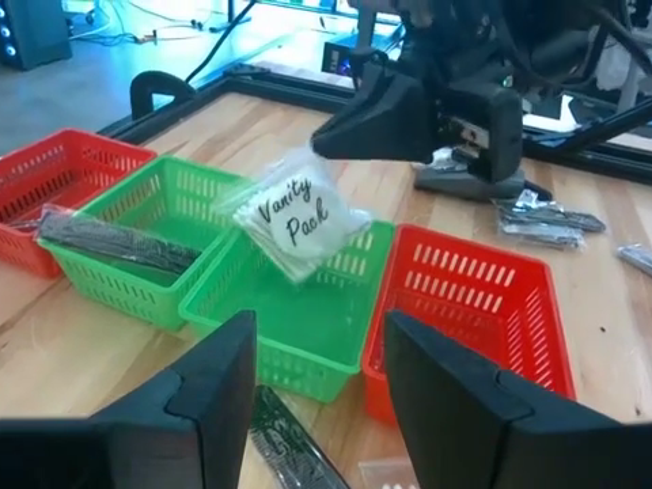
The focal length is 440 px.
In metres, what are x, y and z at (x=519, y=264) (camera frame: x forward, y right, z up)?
(0.340, 0.143, -0.015)

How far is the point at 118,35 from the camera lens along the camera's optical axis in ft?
12.799

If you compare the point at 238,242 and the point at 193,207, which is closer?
the point at 238,242

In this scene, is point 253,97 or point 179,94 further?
point 253,97

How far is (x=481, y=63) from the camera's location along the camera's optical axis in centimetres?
29.0

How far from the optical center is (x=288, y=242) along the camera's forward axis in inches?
12.08

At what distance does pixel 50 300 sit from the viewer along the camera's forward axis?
0.316 metres

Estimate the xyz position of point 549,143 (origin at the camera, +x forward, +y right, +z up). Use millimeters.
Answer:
(623, 300, 137)

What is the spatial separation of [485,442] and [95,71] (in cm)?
385.8

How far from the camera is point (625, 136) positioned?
699mm

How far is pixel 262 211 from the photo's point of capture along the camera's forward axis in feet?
1.022

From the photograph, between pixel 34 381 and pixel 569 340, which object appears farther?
pixel 569 340

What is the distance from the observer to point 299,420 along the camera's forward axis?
10.67 inches

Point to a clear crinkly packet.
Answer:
(298, 215)

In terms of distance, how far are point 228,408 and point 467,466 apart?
0.126 feet

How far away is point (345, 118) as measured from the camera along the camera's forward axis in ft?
1.015

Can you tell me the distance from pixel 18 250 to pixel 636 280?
533mm

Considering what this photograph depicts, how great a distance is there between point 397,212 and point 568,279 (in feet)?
0.554
